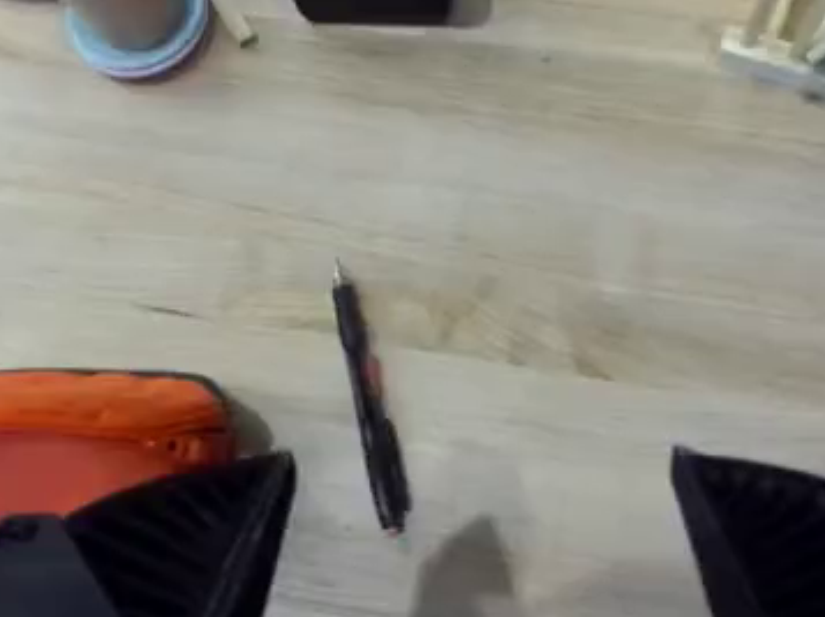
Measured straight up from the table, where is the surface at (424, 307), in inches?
~0.0 in.
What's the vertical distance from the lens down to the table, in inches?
~16.2 in.
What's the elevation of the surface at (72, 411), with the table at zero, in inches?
~3.1 in.
